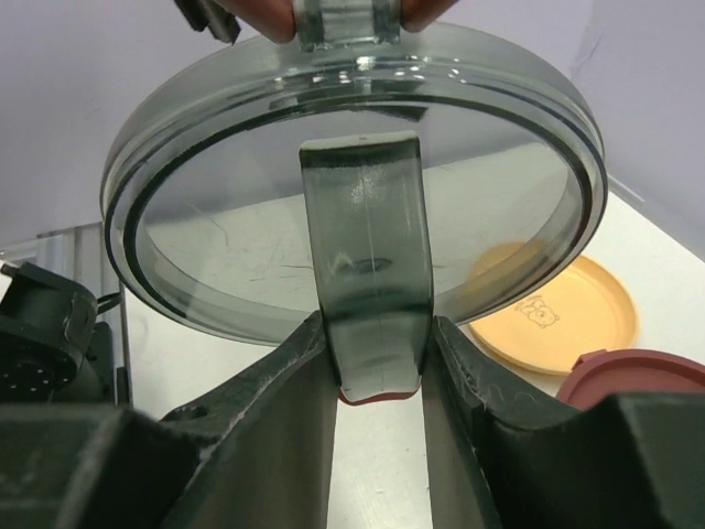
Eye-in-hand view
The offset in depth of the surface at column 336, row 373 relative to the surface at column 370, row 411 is -319 millimetres.
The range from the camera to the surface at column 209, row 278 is 171 millimetres.
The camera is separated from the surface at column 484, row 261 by 176 millimetres.
